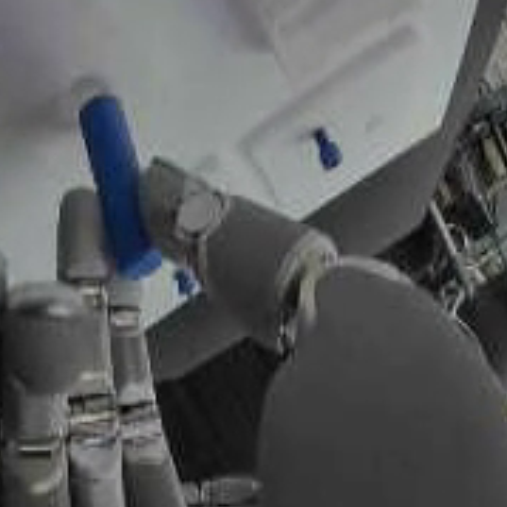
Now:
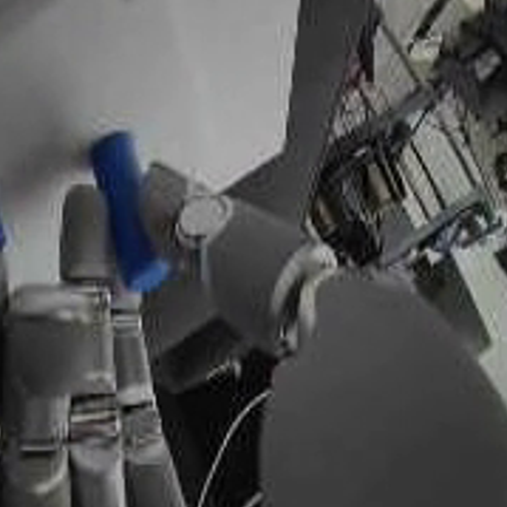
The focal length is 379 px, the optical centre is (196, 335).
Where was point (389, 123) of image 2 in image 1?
[503, 98]
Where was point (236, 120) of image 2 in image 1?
[420, 109]
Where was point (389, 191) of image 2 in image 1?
[505, 166]
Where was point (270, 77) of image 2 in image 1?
[441, 86]
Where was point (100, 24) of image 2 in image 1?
[388, 66]
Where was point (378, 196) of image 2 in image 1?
[494, 171]
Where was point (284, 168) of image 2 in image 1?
[436, 140]
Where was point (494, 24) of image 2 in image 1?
out of view
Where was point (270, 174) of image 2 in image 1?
[427, 143]
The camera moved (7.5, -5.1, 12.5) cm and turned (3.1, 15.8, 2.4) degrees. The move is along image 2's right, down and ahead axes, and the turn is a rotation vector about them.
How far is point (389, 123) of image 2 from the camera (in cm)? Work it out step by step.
In image 1: (503, 98)
Lens distortion: too large to triangulate
Estimated depth: about 105.9 cm
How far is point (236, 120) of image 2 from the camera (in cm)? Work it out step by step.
In image 1: (420, 109)
Lens distortion: too large to triangulate
Estimated depth: about 16.4 cm
